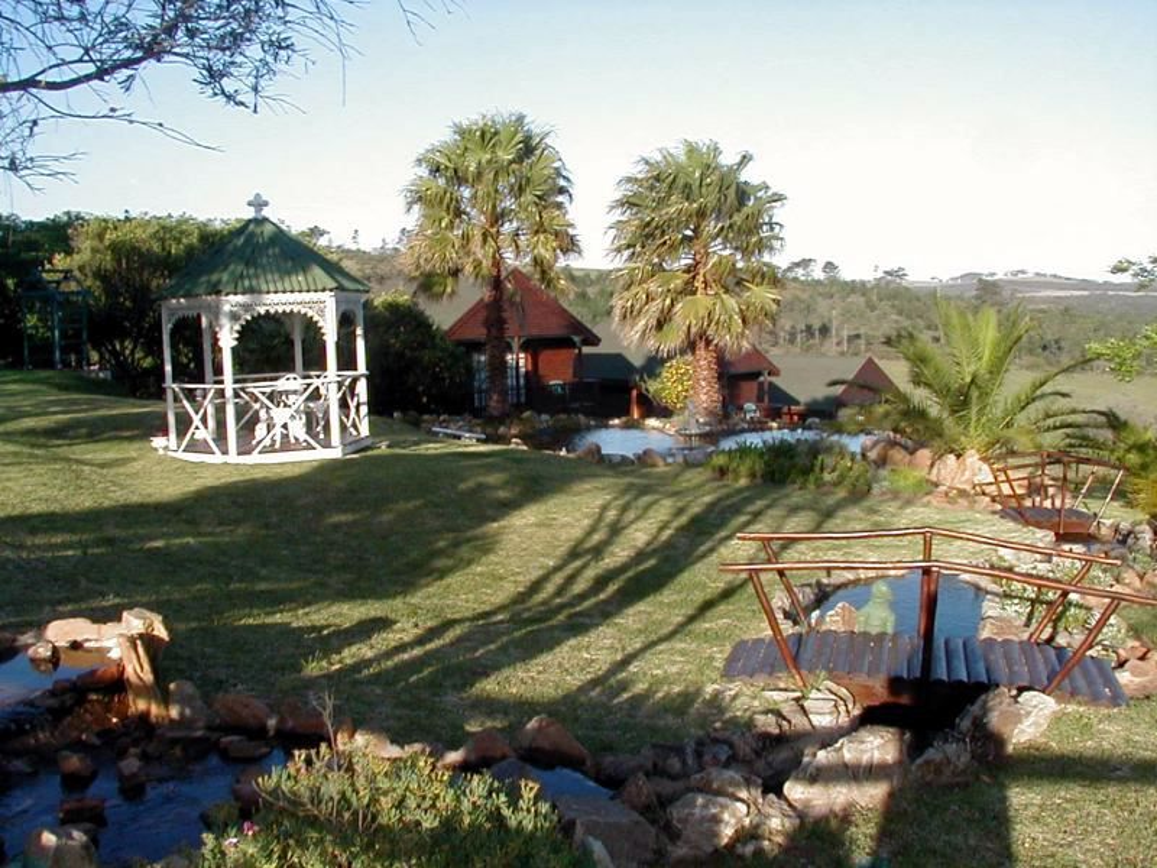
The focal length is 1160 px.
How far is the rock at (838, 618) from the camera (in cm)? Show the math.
Opposite edges: (821, 618), (857, 618)
Real size ≈ 26.1 cm
Apparent size = 857 - 821 = 36 px
Depth = focal length × real size / apparent size = 1160 × 26.1 / 36 = 841.0 cm
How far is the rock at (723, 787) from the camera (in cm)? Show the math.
Opposite edges: (691, 776), (763, 798)
Real size ≈ 33.9 cm
Apparent size = √((763 - 691)² + (798 - 776)²) = 75 px
Depth = focal length × real size / apparent size = 1160 × 33.9 / 75 = 524.3 cm
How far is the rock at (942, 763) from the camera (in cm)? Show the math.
Opposite edges: (912, 764), (975, 764)
Real size ≈ 29.9 cm
Apparent size = 975 - 912 = 63 px
Depth = focal length × real size / apparent size = 1160 × 29.9 / 63 = 550.5 cm
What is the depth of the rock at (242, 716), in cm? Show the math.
Opposite edges: (211, 708), (274, 716)
Real size ≈ 34.1 cm
Apparent size = √((274 - 211)² + (716 - 708)²) = 64 px
Depth = focal length × real size / apparent size = 1160 × 34.1 / 64 = 618.1 cm
